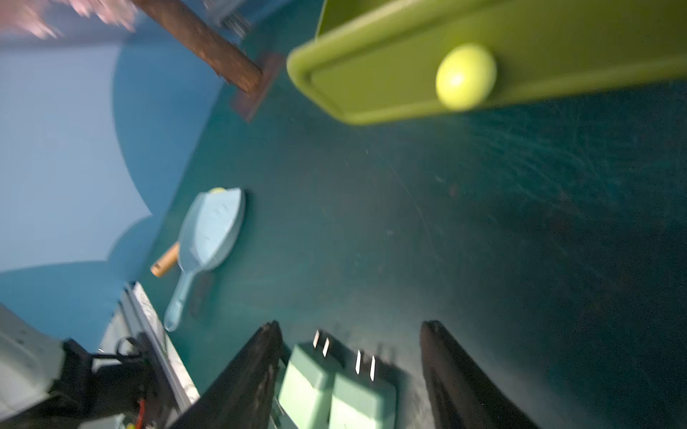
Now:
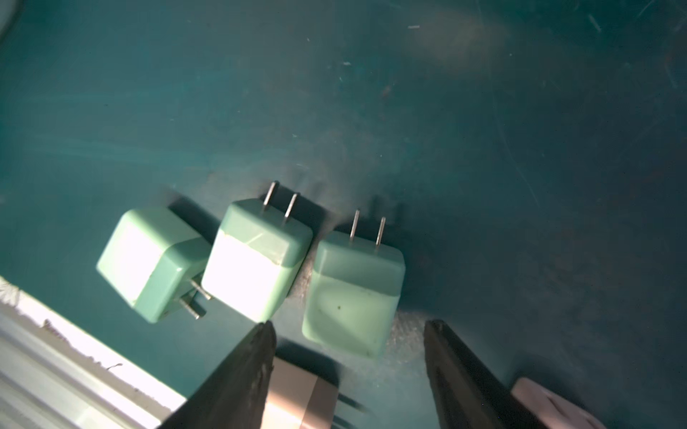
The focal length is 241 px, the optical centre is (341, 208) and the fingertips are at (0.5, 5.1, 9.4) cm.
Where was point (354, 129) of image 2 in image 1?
[364, 294]
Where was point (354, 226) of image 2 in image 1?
[358, 363]
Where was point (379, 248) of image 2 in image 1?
[373, 382]
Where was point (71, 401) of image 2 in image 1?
out of view
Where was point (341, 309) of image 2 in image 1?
[346, 426]
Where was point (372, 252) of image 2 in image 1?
[368, 385]
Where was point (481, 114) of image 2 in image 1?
[435, 281]
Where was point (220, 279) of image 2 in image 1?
[287, 396]
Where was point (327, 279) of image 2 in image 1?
[338, 401]
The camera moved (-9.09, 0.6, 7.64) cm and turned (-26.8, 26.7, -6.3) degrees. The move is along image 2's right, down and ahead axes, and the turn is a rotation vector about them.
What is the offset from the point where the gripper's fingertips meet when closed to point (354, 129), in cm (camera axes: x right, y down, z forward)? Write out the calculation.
In image 1: (364, 294)
Lens distortion: small
With the camera's turn undone = (364, 294) rotated by (26.8, -26.7, 6.3) degrees = (244, 173)
Parallax in x = 244 - 354 = -110 px
Pixels from centre = 244 - 341 = -97 px
Depth = (focal length × move right - pixels from centre × move ahead) / parallax = (241 × (-9.09) - (-97) × 7.64) / (-110) = (-2190.69 - (-741.08)) / (-110) = -1449.61 / (-110) = 13.2 cm
Right of the camera ≈ 0.7 cm
Down from the camera ≈ -4.0 cm
Offset = (right, down, depth) - fingertips = (0.7, -4.0, 13.2) - (0.5, 5.1, 9.4) = (0.2, -9.1, 3.8) cm
Is that point where the fingertips would close? no
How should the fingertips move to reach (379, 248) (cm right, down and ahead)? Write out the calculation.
In image 1: (373, 382)
Lens distortion: small
With the camera's turn undone = (373, 382) rotated by (26.8, -26.7, 6.3) degrees = (249, 246)
Parallax in x = 249 - 379 = -130 px
Pixels from centre = 249 - 341 = -92 px
Depth = (focal length × move right - pixels from centre × move ahead) / parallax = (241 × (-9.09) - (-92) × 7.64) / (-130) = (-2190.69 - (-702.88)) / (-130) = -1487.81 / (-130) = 11.4 cm
Right of the camera = (x - centre x) × depth / focal length = (379 - 341) × 11.4 / 241 = 1.8 cm
Down from the camera = (y - centre y) × depth / focal length = (248 - 208) × 11.4 / 241 = 1.9 cm
Offset = (right, down, depth) - fingertips = (1.8, 1.9, 11.4) - (0.5, 5.1, 9.4) = (1.3, -3.2, 2.0) cm
Is that point where the fingertips would close? no
